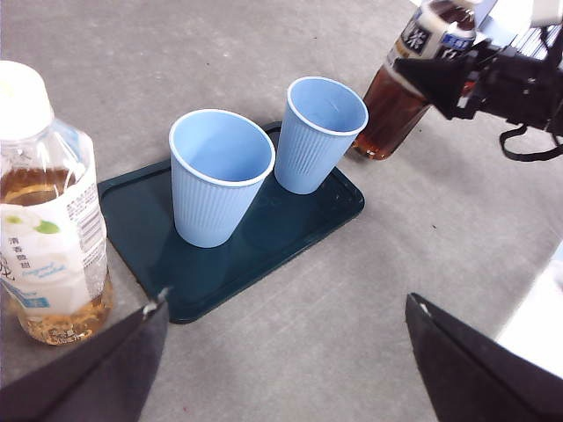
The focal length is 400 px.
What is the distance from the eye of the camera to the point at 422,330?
0.107m

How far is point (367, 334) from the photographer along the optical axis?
1.247ft

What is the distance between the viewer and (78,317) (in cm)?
27.4

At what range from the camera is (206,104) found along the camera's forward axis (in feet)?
1.677

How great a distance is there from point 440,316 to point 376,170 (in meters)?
0.442

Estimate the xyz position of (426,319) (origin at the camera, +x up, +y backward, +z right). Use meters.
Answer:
(-0.028, -0.103, 0.035)

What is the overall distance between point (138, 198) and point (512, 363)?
370 millimetres

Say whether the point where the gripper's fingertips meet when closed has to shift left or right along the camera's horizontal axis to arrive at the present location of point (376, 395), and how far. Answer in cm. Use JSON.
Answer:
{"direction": "right", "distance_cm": 7.5}

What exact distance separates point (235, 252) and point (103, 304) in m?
0.130

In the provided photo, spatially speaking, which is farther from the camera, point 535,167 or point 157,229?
point 535,167

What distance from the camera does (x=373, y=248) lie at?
447mm

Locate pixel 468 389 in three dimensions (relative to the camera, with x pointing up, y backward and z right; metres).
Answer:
(-0.038, -0.086, 0.039)

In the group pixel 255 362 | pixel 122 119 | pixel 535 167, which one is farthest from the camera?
pixel 535 167

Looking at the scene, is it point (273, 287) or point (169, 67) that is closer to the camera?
point (273, 287)

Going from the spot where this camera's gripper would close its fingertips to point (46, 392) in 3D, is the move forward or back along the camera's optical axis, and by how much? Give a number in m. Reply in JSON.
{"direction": "back", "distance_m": 0.049}

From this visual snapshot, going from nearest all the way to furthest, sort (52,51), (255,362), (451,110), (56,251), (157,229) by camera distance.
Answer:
(56,251) < (255,362) < (157,229) < (451,110) < (52,51)

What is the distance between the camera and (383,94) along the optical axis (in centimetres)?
45.0

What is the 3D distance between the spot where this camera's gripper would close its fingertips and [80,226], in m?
0.140

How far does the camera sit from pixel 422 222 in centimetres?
49.6

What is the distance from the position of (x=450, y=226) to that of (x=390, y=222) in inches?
3.47

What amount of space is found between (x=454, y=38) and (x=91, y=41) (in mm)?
437

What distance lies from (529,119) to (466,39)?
0.095 m

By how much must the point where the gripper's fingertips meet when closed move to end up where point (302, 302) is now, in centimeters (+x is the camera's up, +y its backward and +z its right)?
(-5.8, -25.7, 1.2)

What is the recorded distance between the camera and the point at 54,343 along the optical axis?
29.1 cm

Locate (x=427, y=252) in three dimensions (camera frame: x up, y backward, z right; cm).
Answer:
(-4.8, -46.7, 16.2)

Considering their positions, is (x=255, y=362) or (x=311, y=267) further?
(x=311, y=267)

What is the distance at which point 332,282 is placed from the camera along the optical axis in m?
0.404
